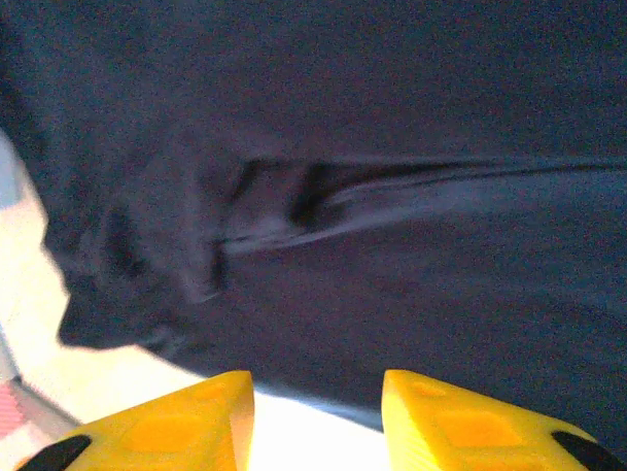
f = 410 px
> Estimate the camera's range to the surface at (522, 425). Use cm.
6.5 centimetres
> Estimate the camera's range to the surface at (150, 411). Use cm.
7.1 centimetres
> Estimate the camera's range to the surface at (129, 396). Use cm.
36.6 centimetres
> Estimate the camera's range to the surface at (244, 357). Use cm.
23.2 centimetres
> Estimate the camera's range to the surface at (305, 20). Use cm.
14.5 centimetres
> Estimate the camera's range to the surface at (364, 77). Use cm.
13.8 centimetres
